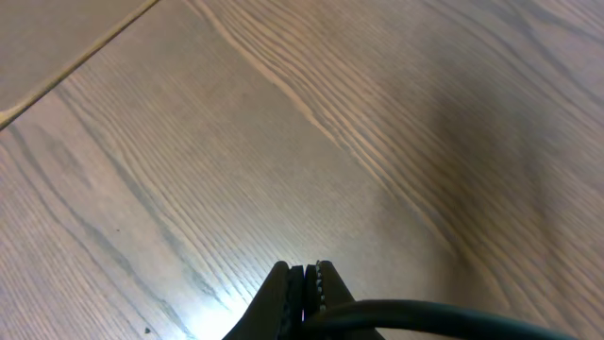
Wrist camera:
**Question:** From the camera, how far is the surface at 228,105?
[a] 0.35 m
[b] 0.67 m
[c] 0.18 m
**Answer:** a

**Question:** How far away does the surface at 569,229 sit from the point where this was shot?
[a] 0.29 m
[b] 0.50 m
**Answer:** a

**Question:** Tell me how far into the scene the surface at 483,228 sits, measured from the camera.
[a] 0.29 m
[b] 0.50 m
[c] 0.17 m
**Answer:** a

**Question:** Depth estimate for the surface at 7,130, please.
[a] 0.36 m
[b] 1.40 m
[c] 0.71 m
**Answer:** a

**Question:** what depth is the surface at 358,177 at
[a] 0.31 m
[b] 1.13 m
[c] 0.74 m
[d] 0.48 m
**Answer:** a

**Question:** Tell me the distance from the viewpoint to the surface at 274,63.
[a] 0.35 m
[b] 0.75 m
**Answer:** a

**Question:** What is the distance between the camera and the surface at 125,241?
[a] 0.99 m
[b] 1.74 m
[c] 0.56 m
[d] 0.32 m
**Answer:** d

**Question:** What's the spatial distance between the surface at 7,130 and the surface at 483,228?
[a] 0.26 m
[b] 0.54 m
[c] 1.11 m
[d] 2.27 m
**Answer:** b

